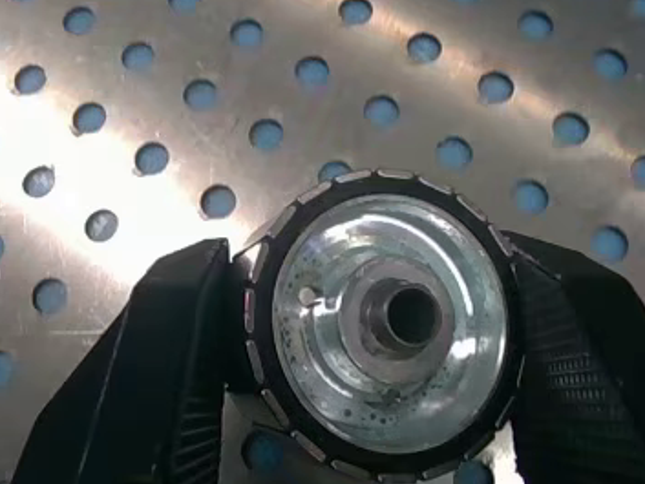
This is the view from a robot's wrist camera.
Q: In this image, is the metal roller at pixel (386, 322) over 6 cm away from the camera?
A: Yes
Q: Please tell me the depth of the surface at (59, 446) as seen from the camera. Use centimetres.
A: Approximately 6.3 cm
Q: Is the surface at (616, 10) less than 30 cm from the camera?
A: Yes
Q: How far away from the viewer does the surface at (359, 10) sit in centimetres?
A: Approximately 14.6 cm
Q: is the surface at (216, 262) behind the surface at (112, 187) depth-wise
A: No
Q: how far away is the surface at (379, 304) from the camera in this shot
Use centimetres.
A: Approximately 8.3 cm
